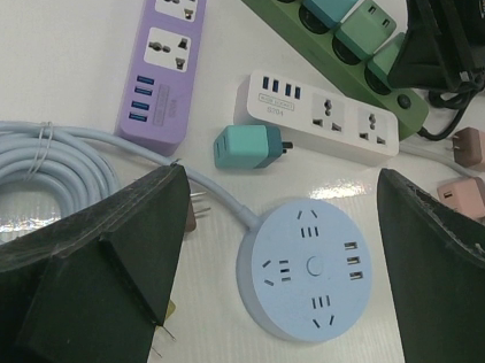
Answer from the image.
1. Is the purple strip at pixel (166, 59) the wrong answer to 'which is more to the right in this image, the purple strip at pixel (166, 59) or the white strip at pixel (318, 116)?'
yes
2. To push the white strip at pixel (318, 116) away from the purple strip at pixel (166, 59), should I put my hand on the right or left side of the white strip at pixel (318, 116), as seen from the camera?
left
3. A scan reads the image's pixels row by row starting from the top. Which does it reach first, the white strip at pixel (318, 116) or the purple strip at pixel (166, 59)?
the purple strip
